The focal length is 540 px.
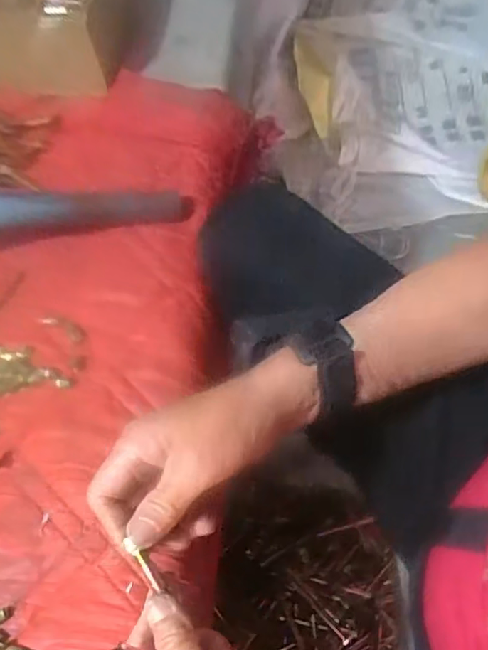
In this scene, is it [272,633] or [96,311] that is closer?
[96,311]

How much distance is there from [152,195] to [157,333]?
0.428 feet

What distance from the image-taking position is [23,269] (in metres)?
0.540

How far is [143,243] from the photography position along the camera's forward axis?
20.97 inches

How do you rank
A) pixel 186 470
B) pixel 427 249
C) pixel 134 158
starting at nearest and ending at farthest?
pixel 186 470
pixel 134 158
pixel 427 249

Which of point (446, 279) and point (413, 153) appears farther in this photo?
point (413, 153)

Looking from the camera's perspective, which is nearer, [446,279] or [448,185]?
[446,279]

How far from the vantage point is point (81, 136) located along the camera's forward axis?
2.064 ft

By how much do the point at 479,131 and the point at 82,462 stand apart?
1055 millimetres

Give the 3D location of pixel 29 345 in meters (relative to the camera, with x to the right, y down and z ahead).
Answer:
(-0.180, 0.029, 0.492)

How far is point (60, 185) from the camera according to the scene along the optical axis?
1.979ft

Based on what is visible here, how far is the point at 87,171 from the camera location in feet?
1.990

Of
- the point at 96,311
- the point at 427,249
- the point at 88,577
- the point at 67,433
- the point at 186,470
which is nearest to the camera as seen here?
the point at 186,470

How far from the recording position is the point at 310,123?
1.248 m

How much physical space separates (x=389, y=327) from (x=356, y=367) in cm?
3.1

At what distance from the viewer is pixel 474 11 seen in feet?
4.248

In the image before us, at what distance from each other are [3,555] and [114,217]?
1.003 ft

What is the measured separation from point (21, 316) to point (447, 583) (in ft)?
1.356

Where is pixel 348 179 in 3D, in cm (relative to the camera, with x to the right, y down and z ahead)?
(20.9, -24.6, 118.7)

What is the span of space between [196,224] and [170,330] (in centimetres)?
10.9

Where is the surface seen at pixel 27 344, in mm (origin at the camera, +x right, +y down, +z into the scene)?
(-182, 28, 494)

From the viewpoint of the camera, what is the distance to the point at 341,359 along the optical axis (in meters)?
0.326

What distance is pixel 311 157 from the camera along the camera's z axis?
1.222 m
